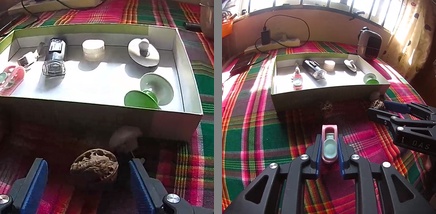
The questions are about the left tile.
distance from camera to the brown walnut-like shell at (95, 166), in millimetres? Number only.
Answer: 110
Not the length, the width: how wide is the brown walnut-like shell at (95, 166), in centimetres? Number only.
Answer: 3.0
